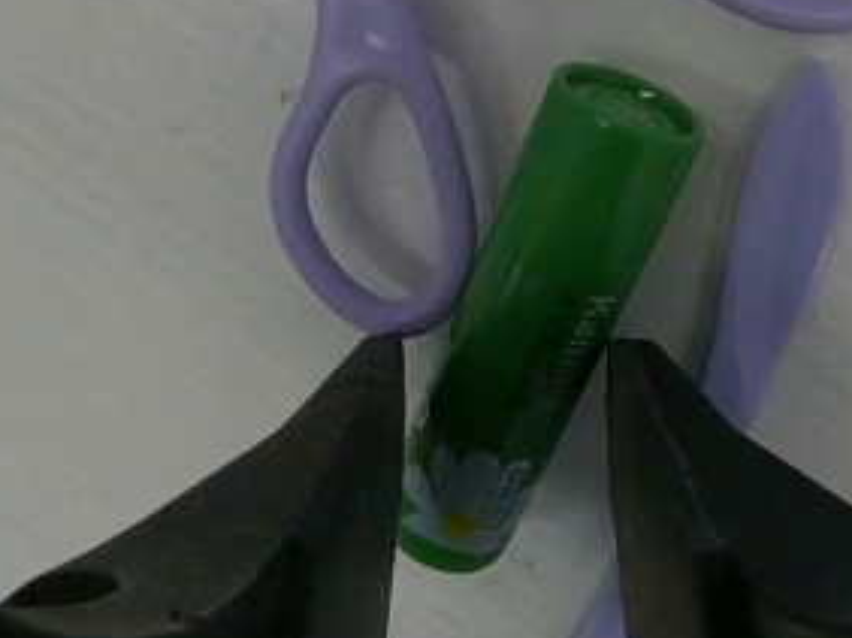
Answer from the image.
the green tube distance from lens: 5.3 inches
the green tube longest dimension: 2.6 inches
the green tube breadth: 0.7 inches
